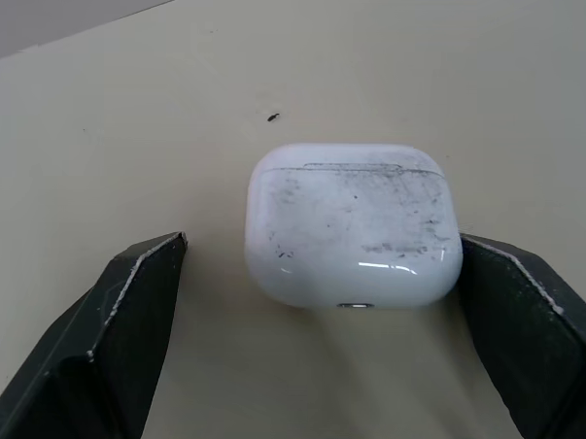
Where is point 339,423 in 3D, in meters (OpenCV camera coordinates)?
(0.010, 0.046, 0.085)

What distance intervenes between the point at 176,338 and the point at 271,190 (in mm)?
41

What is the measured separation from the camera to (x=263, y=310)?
3.73 inches

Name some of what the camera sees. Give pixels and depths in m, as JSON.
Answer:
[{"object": "white earbud case", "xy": [353, 223], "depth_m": 0.084}]

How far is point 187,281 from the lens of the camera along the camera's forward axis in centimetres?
9.6

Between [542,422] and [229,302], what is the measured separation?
0.220 feet

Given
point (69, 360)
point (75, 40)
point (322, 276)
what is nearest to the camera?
point (69, 360)

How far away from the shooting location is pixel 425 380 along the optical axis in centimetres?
8.9

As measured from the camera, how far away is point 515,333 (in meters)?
0.069

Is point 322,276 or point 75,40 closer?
point 322,276

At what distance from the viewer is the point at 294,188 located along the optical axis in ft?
0.286

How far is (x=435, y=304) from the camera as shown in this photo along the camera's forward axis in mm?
97

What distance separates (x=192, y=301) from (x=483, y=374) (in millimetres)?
71

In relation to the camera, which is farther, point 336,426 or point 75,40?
point 75,40

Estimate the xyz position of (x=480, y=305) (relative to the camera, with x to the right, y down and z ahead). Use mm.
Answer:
(39, 18, 79)

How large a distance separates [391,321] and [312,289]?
2.6 centimetres

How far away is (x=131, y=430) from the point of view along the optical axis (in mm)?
64

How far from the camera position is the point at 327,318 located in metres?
0.095
